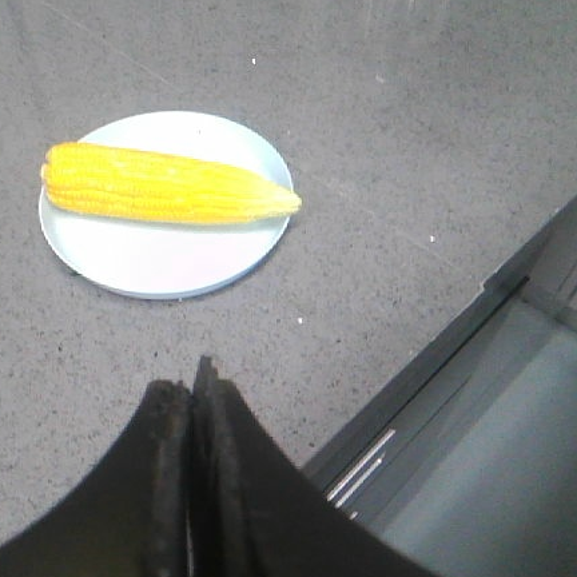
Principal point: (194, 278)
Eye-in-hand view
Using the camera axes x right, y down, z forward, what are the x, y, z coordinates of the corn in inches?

(-2.8, -2.7, 17.6)

